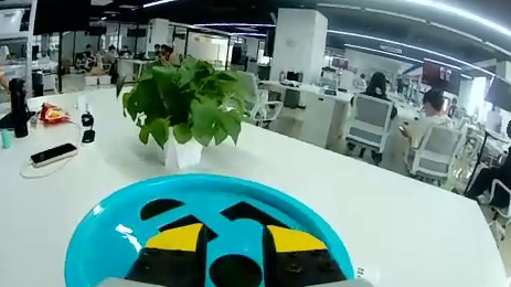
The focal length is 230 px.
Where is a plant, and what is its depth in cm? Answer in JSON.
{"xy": [193, 98], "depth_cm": 56.0}
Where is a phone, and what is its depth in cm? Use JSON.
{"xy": [56, 153], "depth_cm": 57.2}
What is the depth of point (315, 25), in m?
4.873
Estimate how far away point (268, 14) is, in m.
5.387
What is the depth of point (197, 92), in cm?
56.3
